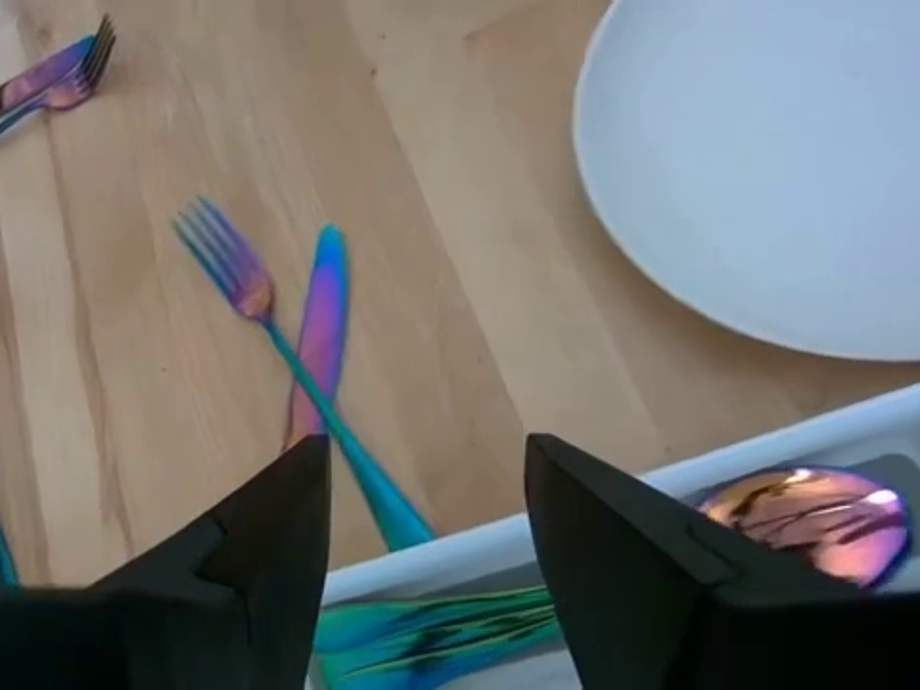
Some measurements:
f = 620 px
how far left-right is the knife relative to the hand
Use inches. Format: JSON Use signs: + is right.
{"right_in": -1.5}

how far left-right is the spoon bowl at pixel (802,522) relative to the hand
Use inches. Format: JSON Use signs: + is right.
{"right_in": 4.9}

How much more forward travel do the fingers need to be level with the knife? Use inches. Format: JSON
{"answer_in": 7.0}

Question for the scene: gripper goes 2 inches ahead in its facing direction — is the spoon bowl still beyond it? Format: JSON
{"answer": true}

